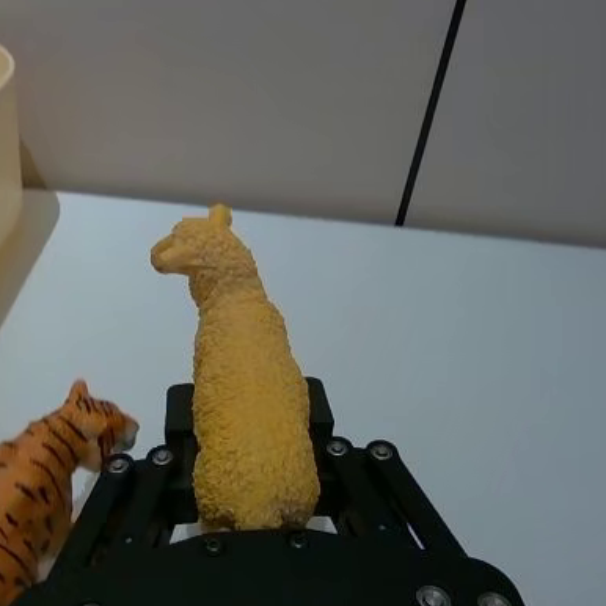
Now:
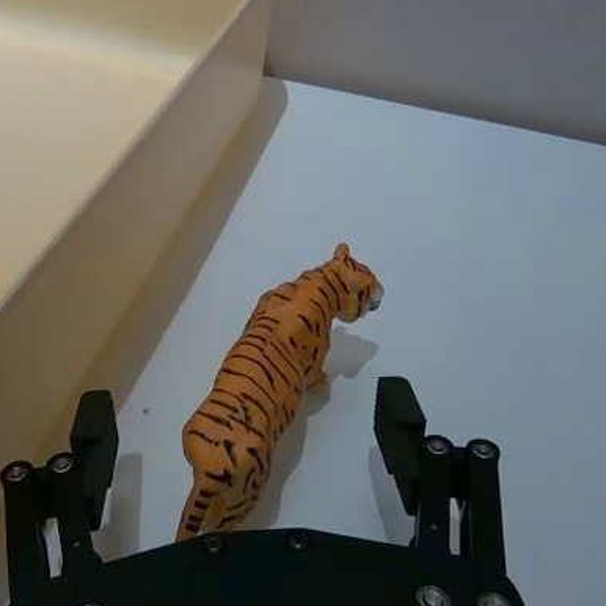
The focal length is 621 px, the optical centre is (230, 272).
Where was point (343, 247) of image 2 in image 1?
[79, 385]
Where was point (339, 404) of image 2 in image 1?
hidden
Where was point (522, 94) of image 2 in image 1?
[293, 183]
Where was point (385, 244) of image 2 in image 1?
[166, 357]
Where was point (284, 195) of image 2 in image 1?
[53, 317]
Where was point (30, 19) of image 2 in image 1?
out of view
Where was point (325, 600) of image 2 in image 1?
on the gripper
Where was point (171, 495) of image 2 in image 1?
out of view
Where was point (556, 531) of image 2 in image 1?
out of view
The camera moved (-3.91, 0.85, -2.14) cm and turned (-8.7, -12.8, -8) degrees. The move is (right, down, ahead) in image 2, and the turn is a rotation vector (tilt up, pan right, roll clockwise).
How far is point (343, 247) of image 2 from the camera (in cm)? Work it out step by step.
Same point in image 1: (79, 385)
Lens distortion: small
Without the rotation = (79, 385) rotated by (8.7, 12.8, 8) degrees = (214, 276)
Parallax in x = 214 − 343 = -129 px
Pixels from centre = 214 − 230 = -16 px
Depth = (focal length × move right − pixels from centre × move ahead) ÷ parallax = (621 × (-3.91) − (-16) × (-2.14)) ÷ (-129) = (-2428.11 − 34.24) ÷ (-129) = -2462.35 ÷ (-129) = 19.1 cm
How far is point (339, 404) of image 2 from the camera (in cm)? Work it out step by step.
Same point in image 1: hidden, so can't triangulate
Estimated depth ≈ 21.7 cm
